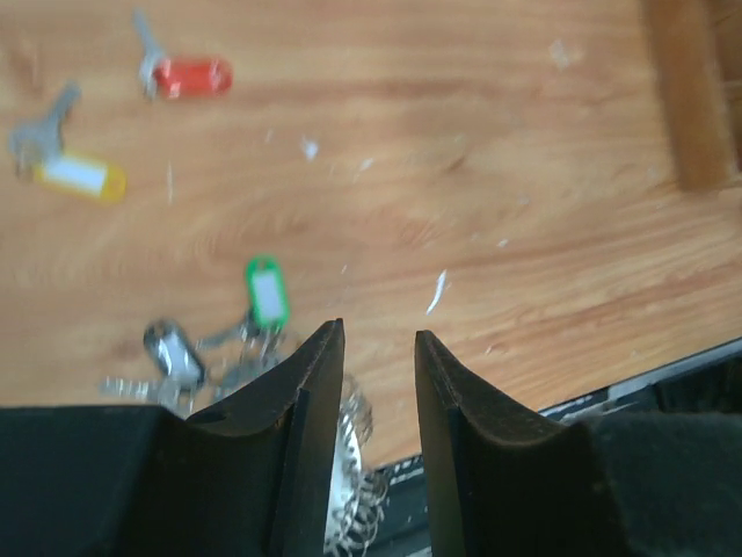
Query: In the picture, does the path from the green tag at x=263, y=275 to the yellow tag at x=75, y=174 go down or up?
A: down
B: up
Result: B
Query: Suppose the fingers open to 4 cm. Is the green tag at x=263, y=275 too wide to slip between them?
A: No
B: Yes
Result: A
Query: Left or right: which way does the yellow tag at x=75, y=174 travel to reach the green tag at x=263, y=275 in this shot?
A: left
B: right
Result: B
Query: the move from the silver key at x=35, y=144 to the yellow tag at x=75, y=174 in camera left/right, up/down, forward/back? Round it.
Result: Right 2 cm / down 2 cm / forward 1 cm
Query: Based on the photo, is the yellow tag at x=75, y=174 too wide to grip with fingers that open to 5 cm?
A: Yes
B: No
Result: B
